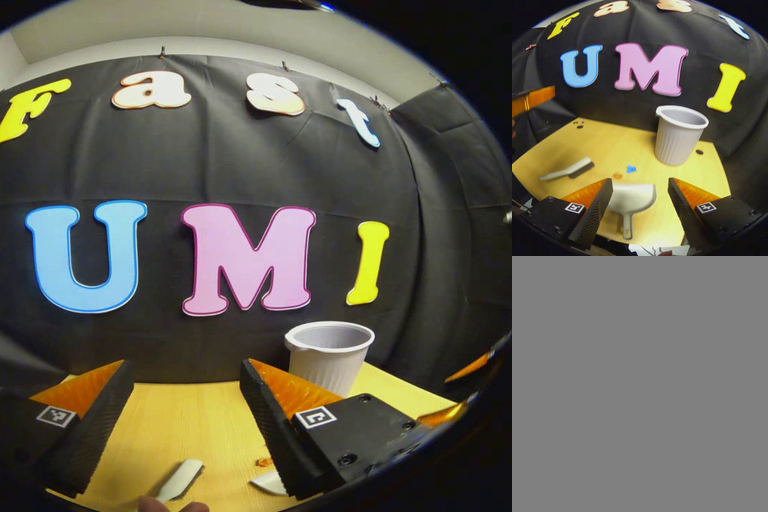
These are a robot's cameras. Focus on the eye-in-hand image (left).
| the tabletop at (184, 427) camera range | 389 millimetres |
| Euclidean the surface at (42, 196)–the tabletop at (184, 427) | 761 millimetres |
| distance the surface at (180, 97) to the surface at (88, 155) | 310 millimetres |
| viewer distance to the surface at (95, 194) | 415 millimetres |
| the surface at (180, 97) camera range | 458 millimetres |
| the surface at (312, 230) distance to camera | 614 millimetres |
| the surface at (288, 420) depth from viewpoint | 75 millimetres |
